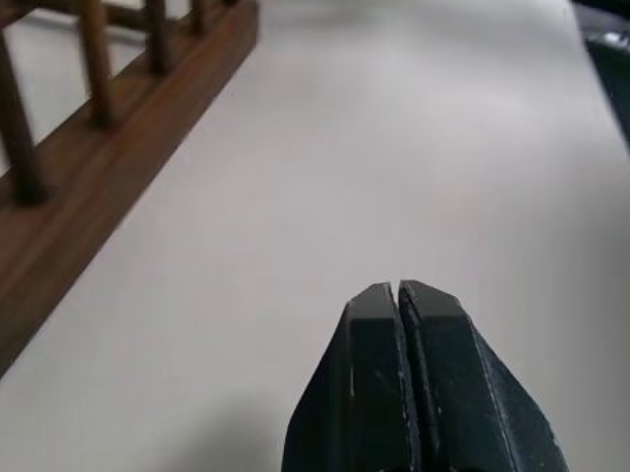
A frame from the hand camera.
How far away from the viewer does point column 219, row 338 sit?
13.7 cm

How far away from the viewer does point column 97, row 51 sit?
15.1 cm

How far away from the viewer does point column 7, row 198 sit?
13.8 cm

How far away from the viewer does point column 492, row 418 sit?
6.1 cm

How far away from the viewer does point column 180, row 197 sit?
17.8 cm

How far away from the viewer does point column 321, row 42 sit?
28.0 cm

